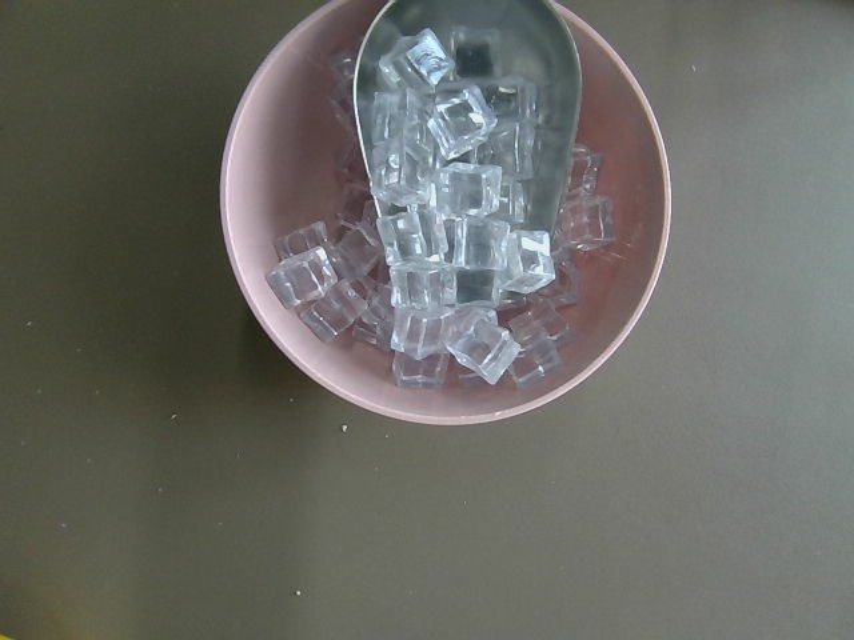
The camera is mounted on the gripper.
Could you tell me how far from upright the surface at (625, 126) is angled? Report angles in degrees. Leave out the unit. 11
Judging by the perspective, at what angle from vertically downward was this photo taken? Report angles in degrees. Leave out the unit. 3
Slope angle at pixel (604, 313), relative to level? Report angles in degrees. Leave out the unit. 79
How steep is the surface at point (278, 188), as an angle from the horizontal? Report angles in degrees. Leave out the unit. 71
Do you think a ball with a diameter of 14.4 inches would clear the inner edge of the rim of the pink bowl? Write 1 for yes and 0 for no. 0
